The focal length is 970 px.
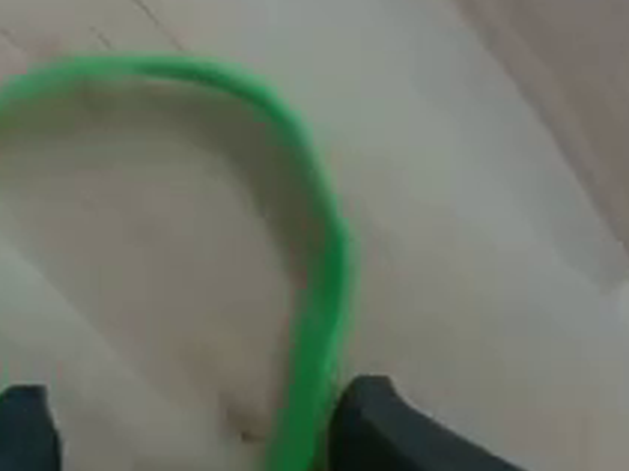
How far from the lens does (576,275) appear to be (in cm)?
11.0

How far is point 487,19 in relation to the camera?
0.359 ft

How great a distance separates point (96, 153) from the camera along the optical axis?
103 millimetres

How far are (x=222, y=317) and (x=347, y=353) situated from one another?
1.4 centimetres

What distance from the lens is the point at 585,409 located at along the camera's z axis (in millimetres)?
110

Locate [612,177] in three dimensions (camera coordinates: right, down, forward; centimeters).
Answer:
(3.0, -0.6, 11.1)

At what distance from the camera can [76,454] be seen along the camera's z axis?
0.102 meters

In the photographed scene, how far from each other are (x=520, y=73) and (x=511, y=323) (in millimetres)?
27

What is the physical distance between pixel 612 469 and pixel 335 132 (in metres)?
0.046

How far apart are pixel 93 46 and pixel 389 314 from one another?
4.3 centimetres

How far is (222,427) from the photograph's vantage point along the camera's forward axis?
0.343 feet

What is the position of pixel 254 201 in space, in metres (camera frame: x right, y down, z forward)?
(-0.007, -0.004, 0.106)

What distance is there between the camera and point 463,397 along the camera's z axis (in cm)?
10.8

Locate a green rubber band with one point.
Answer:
(129,326)

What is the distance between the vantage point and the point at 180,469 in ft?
0.341
